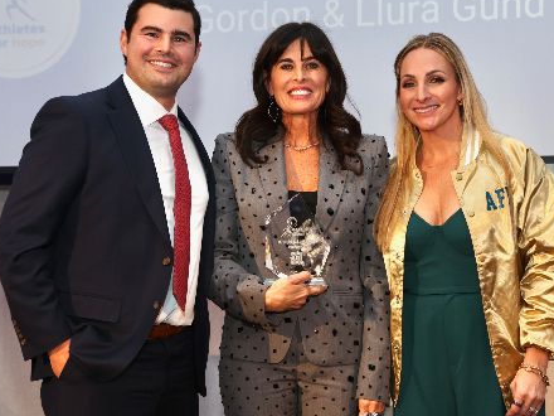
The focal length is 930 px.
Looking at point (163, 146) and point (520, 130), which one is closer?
point (163, 146)

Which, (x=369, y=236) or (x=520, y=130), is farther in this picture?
(x=520, y=130)

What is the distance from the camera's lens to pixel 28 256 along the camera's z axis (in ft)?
7.90

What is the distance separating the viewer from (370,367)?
2.56 metres

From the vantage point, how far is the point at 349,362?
2590 millimetres

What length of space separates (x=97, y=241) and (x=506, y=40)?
1924 millimetres

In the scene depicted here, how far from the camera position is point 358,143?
9.10ft

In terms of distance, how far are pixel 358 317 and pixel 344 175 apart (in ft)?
1.34

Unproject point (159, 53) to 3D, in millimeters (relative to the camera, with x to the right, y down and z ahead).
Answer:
(-338, -444, 2665)

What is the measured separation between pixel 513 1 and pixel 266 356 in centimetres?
185

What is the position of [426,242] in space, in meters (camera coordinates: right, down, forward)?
(0.44, 0.10, 2.70)

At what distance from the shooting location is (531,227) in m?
2.70

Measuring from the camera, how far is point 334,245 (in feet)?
8.58

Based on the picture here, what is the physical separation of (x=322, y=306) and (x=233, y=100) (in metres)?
1.47

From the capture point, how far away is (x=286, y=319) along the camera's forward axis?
2599mm

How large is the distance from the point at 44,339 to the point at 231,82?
1.73 metres

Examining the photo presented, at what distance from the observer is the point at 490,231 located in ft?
8.76

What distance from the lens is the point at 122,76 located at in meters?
2.75

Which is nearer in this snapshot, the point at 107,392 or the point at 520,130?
the point at 107,392

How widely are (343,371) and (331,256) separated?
320 millimetres

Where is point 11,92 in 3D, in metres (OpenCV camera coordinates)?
(-1.15, -0.50, 4.02)
